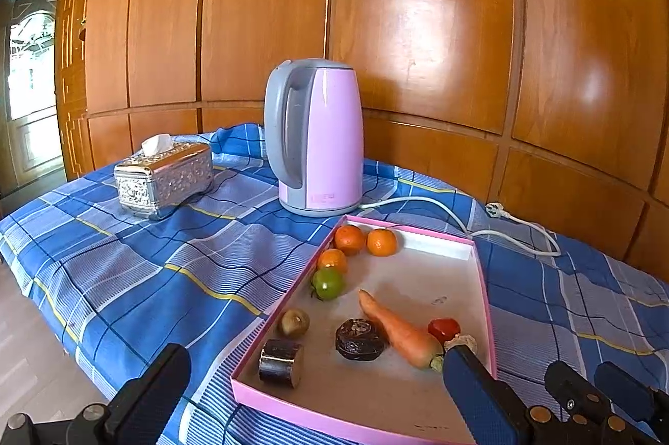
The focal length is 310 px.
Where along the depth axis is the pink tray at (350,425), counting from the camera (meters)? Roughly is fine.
roughly 0.17 meters
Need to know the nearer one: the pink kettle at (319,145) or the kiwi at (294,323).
the kiwi
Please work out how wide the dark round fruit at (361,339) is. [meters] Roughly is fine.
roughly 0.04 meters
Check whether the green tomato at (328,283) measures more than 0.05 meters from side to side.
no
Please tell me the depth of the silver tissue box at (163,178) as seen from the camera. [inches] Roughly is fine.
roughly 19 inches
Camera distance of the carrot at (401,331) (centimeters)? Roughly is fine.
roughly 25 centimeters
